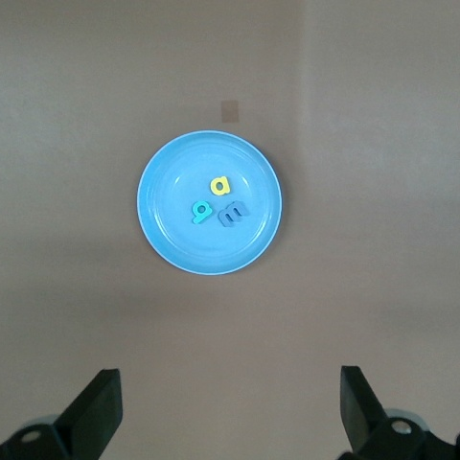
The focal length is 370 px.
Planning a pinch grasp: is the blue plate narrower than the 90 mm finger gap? no
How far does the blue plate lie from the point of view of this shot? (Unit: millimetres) 532 mm
